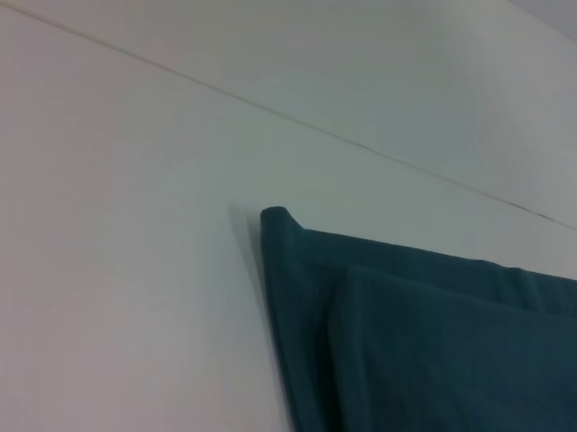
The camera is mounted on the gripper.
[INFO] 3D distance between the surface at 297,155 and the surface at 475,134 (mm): 225
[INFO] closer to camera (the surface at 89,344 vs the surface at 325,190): surface at 89,344
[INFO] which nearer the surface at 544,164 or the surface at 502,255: surface at 502,255
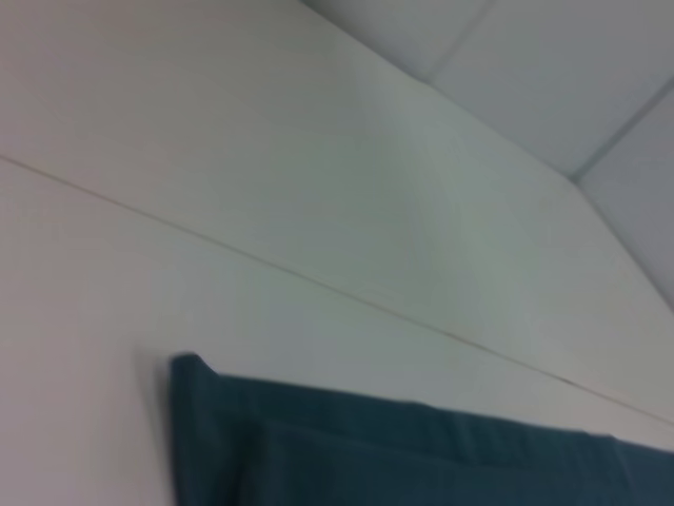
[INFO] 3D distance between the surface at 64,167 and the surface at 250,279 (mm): 112
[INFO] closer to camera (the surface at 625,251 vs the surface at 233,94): surface at 233,94
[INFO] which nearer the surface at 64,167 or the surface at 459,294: surface at 64,167
